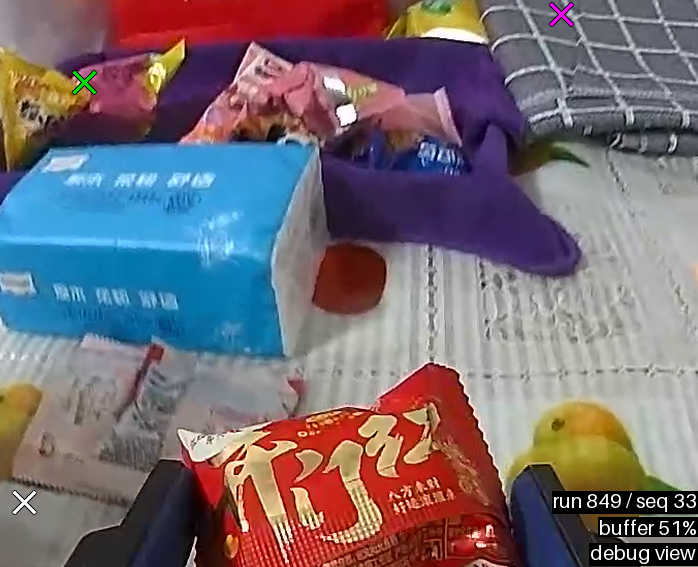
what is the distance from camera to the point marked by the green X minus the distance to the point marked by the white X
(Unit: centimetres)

17.0

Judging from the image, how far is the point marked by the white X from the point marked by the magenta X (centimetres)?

48.1

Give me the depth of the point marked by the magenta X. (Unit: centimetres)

45.3

